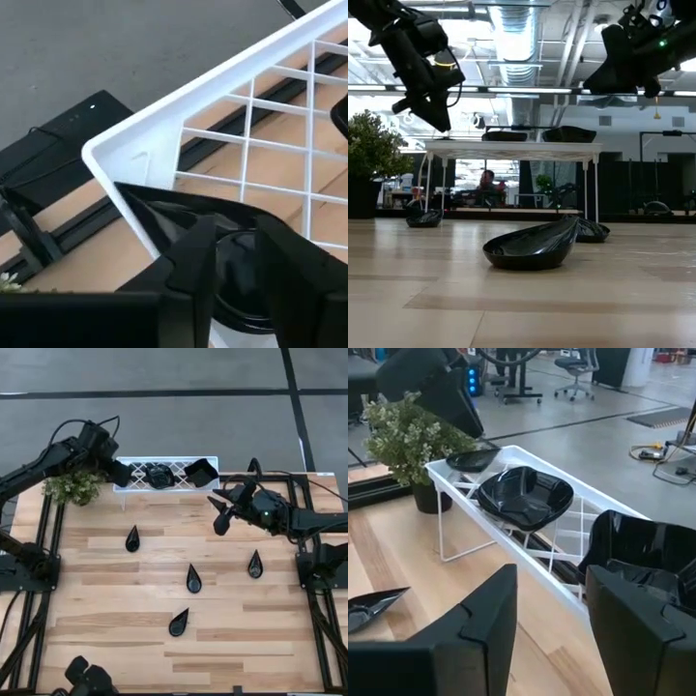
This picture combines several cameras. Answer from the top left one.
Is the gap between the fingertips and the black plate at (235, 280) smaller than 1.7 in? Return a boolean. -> True
